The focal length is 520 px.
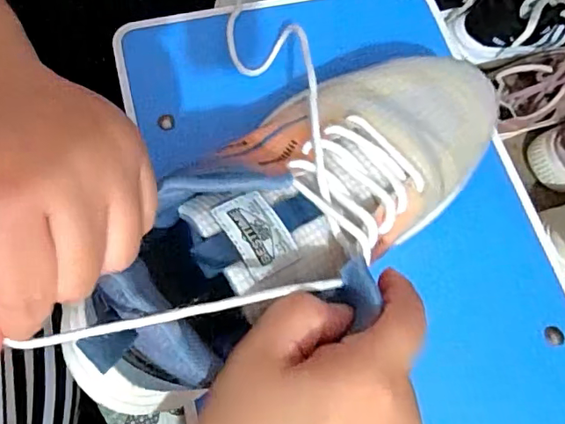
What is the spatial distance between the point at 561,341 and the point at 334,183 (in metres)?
0.178

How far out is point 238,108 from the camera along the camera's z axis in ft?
1.147

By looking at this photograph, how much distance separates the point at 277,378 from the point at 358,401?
2.7 centimetres

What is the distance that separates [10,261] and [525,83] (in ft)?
2.404

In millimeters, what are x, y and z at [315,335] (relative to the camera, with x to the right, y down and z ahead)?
(10, 46, 209)

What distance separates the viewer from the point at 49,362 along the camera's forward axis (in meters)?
0.258

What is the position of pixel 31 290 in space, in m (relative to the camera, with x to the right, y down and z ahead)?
(-0.074, 0.024, 0.145)

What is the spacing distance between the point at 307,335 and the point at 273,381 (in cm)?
2.3

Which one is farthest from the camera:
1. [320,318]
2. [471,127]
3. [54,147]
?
[471,127]

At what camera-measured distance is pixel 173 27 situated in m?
0.354

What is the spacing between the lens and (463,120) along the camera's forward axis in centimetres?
31.0

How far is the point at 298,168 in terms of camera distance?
260 mm

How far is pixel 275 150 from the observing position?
27.6 centimetres

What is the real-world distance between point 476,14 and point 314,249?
2.097 ft

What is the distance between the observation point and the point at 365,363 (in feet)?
0.639

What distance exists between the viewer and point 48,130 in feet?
0.476

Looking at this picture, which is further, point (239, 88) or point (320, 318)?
point (239, 88)

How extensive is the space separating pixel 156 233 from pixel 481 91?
0.650 feet

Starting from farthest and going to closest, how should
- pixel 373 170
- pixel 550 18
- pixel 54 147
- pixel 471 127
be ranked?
1. pixel 550 18
2. pixel 471 127
3. pixel 373 170
4. pixel 54 147

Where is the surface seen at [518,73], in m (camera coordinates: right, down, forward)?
(0.294, -0.182, 0.737)

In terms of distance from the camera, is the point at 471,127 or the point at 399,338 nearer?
the point at 399,338

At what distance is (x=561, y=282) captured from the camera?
0.352 metres

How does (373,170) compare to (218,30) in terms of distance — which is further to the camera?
(218,30)
